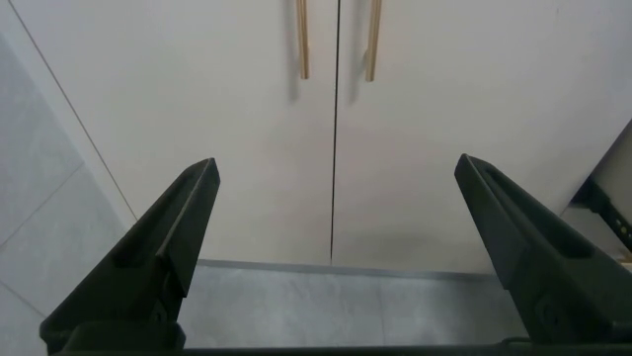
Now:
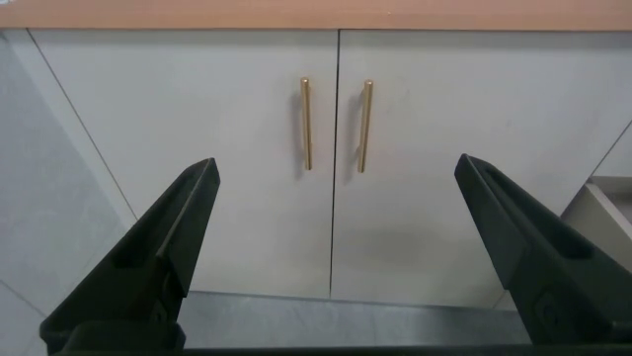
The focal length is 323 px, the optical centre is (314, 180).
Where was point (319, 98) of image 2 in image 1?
out of view
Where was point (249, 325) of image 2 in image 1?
[240, 299]
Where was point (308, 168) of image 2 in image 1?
[305, 77]
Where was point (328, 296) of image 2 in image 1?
[329, 262]
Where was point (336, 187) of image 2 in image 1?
[338, 109]
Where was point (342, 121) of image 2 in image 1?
[346, 8]
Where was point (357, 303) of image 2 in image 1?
[362, 275]
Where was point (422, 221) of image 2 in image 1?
[440, 157]
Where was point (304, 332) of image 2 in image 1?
[302, 306]
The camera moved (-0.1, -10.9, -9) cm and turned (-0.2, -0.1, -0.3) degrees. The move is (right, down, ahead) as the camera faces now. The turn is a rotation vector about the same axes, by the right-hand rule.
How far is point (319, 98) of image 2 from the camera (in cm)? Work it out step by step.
Match in image 1: out of view, so can't triangulate
Estimated depth ≈ 41.8 cm
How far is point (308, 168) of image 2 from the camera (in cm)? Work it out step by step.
Match in image 1: (305, 77)
Lens distortion: small
With the camera's turn undone = (305, 77) rotated by (0.2, 0.1, 0.3) degrees = (306, 76)
Shift in y = 76 − 168 = -92 px
Pixels from centre = 76 − 180 = -104 px
Depth = (focal length × move down − pixels from centre × move ahead) ÷ shift = (323 × (-10.9) − (-104) × (-9)) ÷ (-92) = (-3520.7 − 936) ÷ (-92) = -4456.7 ÷ (-92) = 48.4 cm
